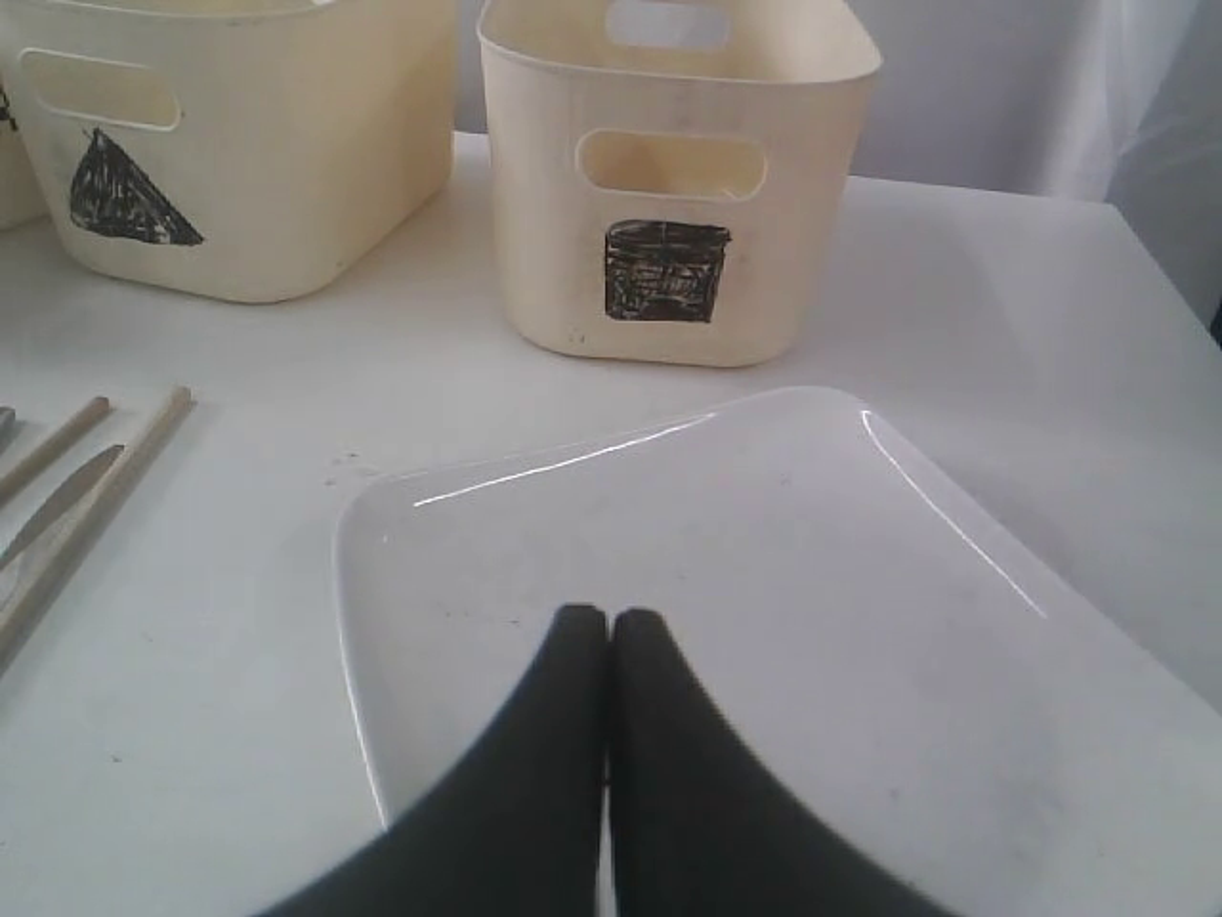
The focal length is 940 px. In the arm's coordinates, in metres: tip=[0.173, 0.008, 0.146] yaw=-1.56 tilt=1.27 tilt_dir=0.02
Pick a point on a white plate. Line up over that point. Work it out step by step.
White plate: at (802, 575)
Where the gripper would land: below the image
Offset right in the image ≈ 0.076 m
Offset up in the image ≈ 0.169 m
Image right, in the arm's axes = (cos(yaw), sin(yaw)) = (cos(-1.56), sin(-1.56)) = (0.011, -1.000)
Image up, in the arm's axes = (-sin(yaw), cos(yaw)) = (1.000, 0.011)
Move = offset right * image right + offset up * image up = 0.076 * (0.011, -1.000) + 0.169 * (1.000, 0.011) = (0.170, -0.074) m
Goal = tip + move = (0.173, 0.008) + (0.170, -0.074) = (0.343, -0.066) m
Length of the move = sqrt(0.170^2 + (-0.074)^2) = 0.185 m
Lined up before the move (within 0.02 m)? 0.185 >= 0.02, so no
